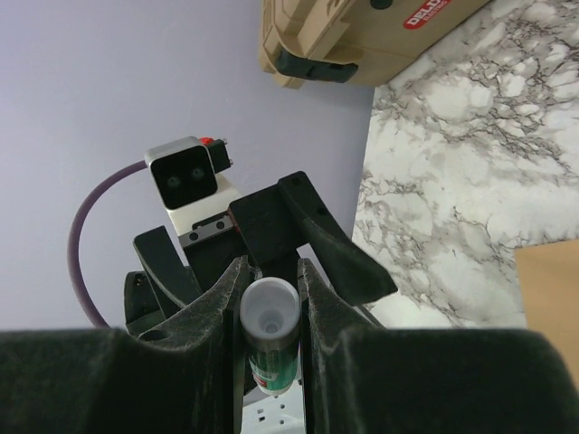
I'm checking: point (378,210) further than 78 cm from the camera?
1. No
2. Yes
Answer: 1
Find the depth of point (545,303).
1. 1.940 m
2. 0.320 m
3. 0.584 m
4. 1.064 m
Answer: 2
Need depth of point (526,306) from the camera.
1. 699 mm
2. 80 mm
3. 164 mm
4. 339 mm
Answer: 4
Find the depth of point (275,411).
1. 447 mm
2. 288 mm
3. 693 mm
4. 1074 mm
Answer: 1
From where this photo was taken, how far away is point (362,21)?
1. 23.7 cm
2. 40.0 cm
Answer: 2
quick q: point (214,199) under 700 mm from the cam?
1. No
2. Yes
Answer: 2
